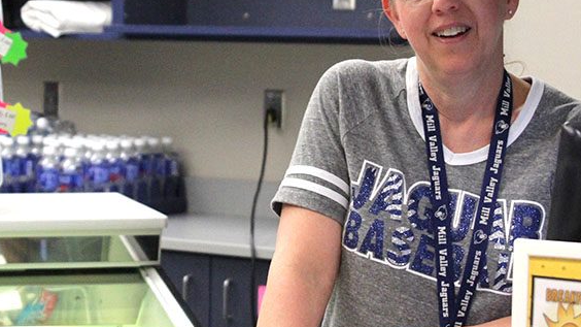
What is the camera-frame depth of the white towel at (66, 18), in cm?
402.7
